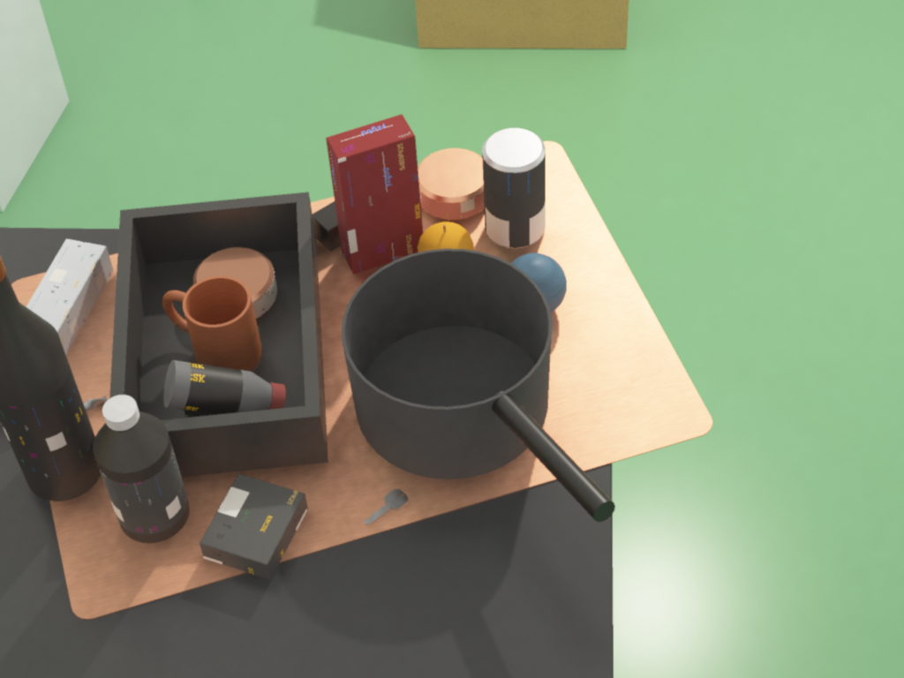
The camera's distance to the box at pixel (x=376, y=192) comes out to 1.65 meters.
The distance from the camera to pixel (x=181, y=276) is 1.73 meters.
In this image, the depth of the can at pixel (x=514, y=187) is roughly 1.66 meters.
